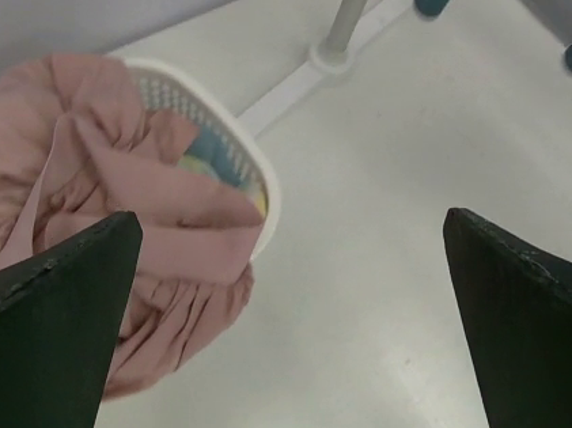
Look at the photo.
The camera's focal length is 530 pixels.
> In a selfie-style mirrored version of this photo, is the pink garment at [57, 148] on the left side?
no
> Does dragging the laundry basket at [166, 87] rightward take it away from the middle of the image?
no
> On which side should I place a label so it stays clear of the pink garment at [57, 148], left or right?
right
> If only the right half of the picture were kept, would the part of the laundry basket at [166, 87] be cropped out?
yes
